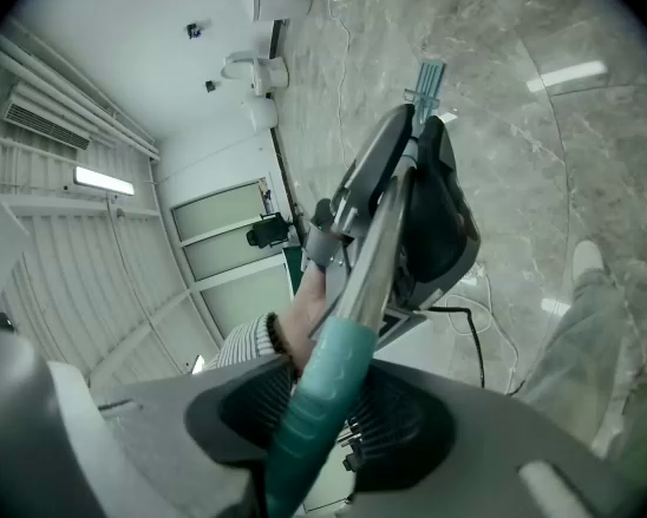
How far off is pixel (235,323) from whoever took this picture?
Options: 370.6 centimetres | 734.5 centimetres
370.6 centimetres
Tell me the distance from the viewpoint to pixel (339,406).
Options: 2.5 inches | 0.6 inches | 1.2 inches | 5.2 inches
2.5 inches
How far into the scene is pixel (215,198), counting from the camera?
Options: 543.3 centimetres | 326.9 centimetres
326.9 centimetres
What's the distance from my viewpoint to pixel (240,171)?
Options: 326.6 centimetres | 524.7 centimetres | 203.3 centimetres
326.6 centimetres
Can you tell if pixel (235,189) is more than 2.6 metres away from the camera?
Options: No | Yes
Yes
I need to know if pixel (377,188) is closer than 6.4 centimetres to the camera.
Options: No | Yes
No
